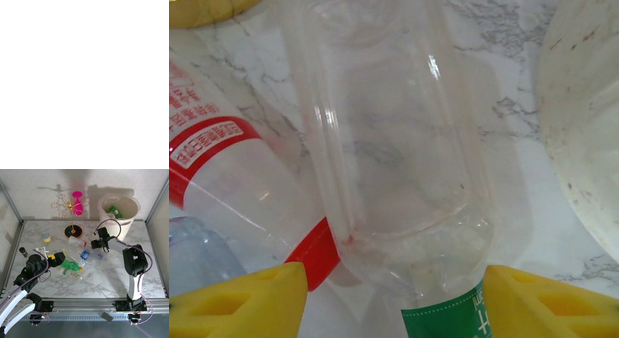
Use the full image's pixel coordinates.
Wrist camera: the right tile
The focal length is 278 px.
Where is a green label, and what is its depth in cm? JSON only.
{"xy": [447, 317], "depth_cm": 11.6}
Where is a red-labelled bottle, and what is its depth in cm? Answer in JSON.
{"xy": [226, 162], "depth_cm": 10.4}
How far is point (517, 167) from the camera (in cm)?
13.9
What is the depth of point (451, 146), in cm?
14.2
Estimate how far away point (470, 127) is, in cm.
14.4
